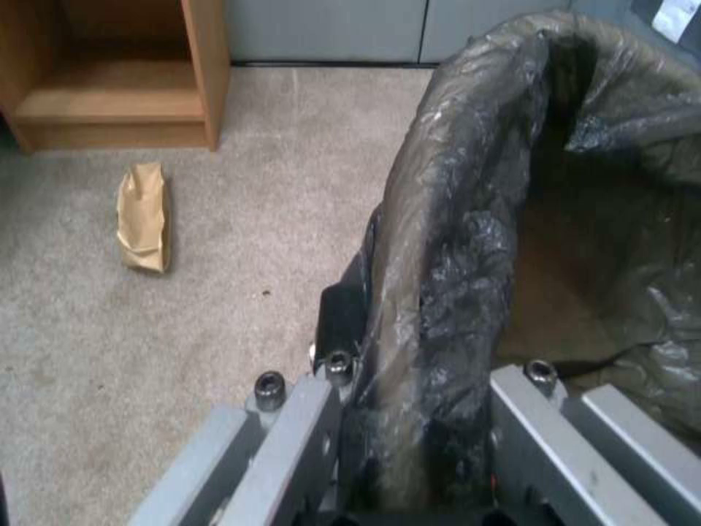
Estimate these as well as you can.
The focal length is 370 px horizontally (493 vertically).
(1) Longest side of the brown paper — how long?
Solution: ~19.3 centimetres
